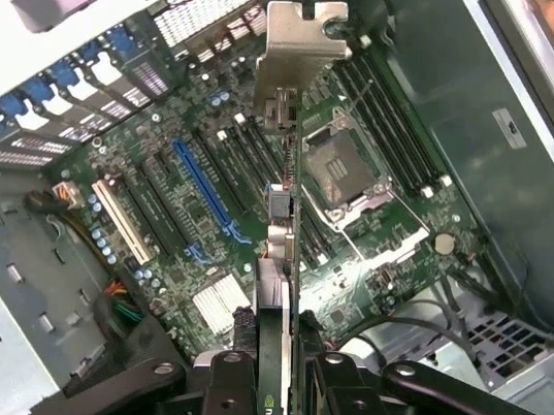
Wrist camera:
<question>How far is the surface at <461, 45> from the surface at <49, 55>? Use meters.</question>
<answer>0.255 m</answer>
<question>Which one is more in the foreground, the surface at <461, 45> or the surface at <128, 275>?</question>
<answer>The surface at <461, 45></answer>
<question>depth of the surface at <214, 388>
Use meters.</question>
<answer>0.089 m</answer>
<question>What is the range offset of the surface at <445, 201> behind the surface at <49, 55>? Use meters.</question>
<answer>0.174 m</answer>
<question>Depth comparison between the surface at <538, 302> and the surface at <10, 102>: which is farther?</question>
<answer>The surface at <538, 302></answer>
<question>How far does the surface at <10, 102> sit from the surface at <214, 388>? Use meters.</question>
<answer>0.246 m</answer>
